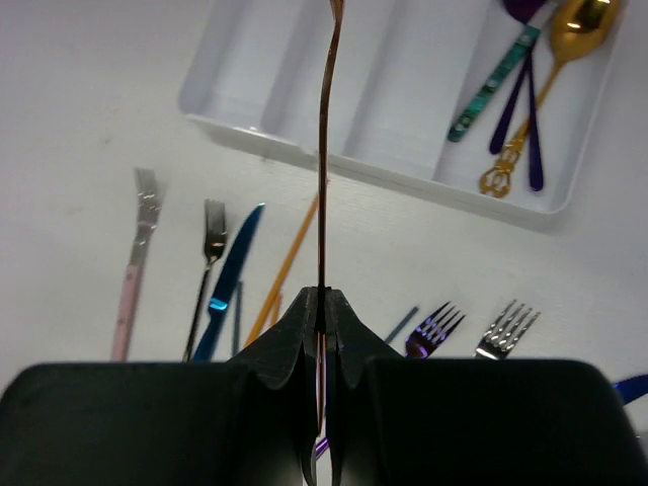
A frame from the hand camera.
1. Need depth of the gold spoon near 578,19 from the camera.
32.2 centimeters from the camera.
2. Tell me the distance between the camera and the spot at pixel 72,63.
Close to 46.3 centimeters.
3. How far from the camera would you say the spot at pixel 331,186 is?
I'd estimate 37.7 centimeters.
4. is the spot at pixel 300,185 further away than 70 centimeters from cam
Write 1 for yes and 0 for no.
0
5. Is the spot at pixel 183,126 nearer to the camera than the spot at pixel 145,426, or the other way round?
The spot at pixel 145,426 is closest.
